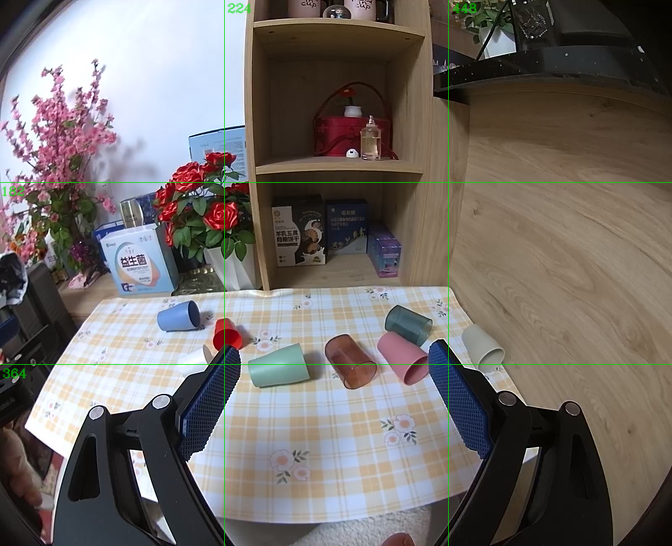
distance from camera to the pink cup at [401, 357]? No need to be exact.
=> 18 inches
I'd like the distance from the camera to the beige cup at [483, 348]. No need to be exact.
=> 18 inches
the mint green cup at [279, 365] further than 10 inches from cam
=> yes
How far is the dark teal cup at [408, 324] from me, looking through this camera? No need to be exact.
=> 21 inches
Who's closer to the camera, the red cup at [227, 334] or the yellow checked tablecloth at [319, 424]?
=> the yellow checked tablecloth
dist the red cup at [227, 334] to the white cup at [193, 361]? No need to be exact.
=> 4 inches
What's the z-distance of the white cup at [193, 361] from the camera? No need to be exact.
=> 17 inches
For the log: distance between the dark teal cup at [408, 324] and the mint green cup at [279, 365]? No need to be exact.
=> 11 inches
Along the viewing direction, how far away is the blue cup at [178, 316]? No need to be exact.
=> 21 inches
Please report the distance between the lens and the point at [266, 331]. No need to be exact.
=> 24 inches
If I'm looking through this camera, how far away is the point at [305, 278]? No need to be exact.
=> 33 inches
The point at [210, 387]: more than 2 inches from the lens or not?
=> yes
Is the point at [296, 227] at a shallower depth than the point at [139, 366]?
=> no
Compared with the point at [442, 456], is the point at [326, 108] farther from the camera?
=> yes
